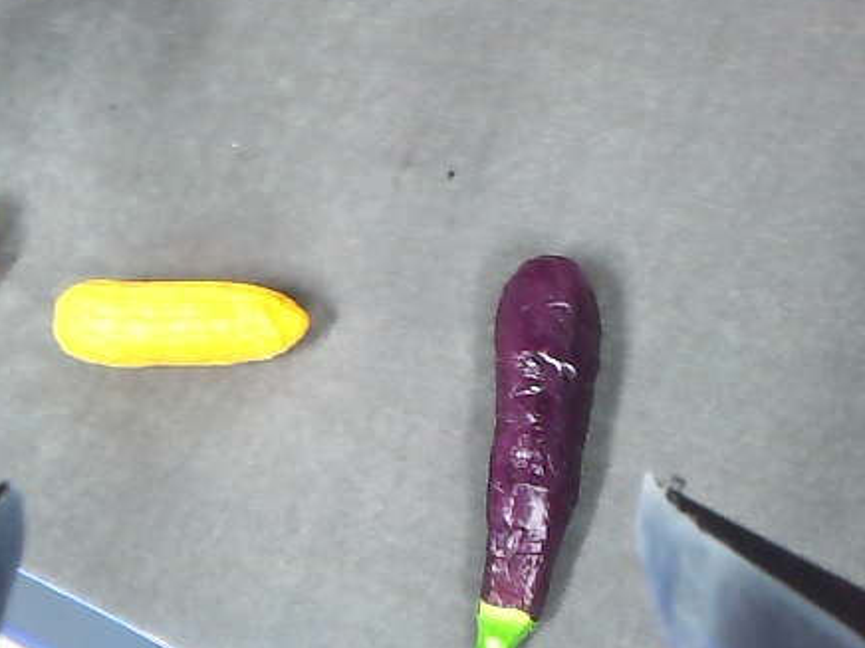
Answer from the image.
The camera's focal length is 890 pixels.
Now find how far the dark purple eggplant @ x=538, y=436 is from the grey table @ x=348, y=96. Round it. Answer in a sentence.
In the real scene, the grey table and the dark purple eggplant are separated by 9 inches, point to point.
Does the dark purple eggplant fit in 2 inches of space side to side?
yep
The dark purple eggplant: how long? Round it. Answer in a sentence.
Lengthwise, the dark purple eggplant comes in at around 6 inches.
